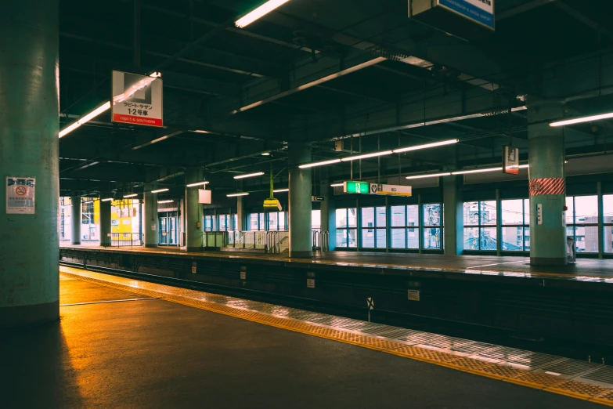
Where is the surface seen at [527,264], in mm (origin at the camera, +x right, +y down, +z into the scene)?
(6228, 1690, 13273)

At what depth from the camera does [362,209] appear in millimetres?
28438

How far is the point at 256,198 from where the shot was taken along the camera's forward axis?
34.2m

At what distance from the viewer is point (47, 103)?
6332 mm

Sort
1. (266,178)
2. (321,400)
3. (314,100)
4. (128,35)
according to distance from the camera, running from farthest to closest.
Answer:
(266,178)
(314,100)
(128,35)
(321,400)

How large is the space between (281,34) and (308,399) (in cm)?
874

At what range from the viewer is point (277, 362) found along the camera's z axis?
4582mm

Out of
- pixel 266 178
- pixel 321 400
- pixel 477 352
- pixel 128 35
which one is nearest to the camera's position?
pixel 321 400

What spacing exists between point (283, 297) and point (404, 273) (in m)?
4.63

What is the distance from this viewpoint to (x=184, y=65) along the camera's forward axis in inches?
494

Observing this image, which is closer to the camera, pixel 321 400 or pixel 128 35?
pixel 321 400

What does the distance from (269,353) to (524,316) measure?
6.36 metres

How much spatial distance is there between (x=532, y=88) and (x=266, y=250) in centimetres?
1448

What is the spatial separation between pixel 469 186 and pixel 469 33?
1896 centimetres

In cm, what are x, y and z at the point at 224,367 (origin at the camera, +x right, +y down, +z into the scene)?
(-77, 152, 440)

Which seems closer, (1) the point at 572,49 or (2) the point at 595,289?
(2) the point at 595,289

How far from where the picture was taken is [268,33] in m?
10.4

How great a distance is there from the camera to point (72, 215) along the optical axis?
4444cm

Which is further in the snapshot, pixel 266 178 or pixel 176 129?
pixel 266 178

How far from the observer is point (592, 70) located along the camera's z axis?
37.7ft

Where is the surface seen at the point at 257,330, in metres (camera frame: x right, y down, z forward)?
(-0.63, 1.61, 6.05)

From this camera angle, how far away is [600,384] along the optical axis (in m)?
3.99

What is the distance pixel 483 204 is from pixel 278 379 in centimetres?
2092
